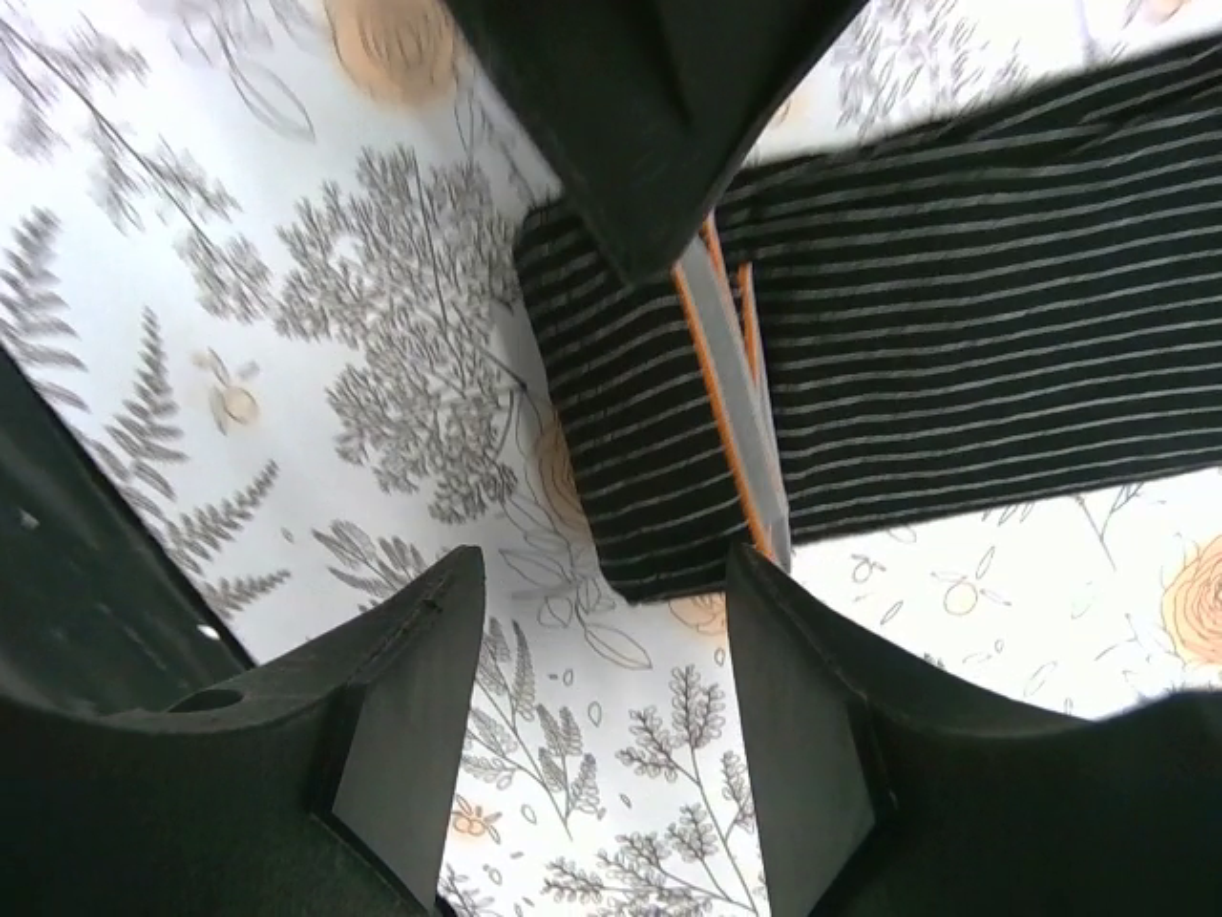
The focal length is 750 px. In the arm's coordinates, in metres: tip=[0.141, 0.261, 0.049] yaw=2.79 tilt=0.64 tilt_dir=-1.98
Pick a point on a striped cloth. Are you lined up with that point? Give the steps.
Striped cloth: pixel (990, 285)
Where the gripper would land if lowered straight down: (601, 517)
Gap right in the image ~ 0.088 m
Gap up in the image ~ 0.054 m
Image right, in the arm's axes = (cos(yaw), sin(yaw)) = (cos(2.79), sin(2.79)) = (-0.939, 0.344)
Image up, in the arm's axes = (-sin(yaw), cos(yaw)) = (-0.344, -0.939)
Move = gap right * image right + gap up * image up = 0.088 * (-0.939, 0.344) + 0.054 * (-0.344, -0.939) = (-0.101, -0.020) m
Goal = tip + move = (0.141, 0.261) + (-0.101, -0.020) = (0.040, 0.241) m
Length of the move = sqrt((-0.101)**2 + (-0.020)**2) = 0.103 m
Lined up (within 0.02 m)? 0.103 >= 0.02, so no
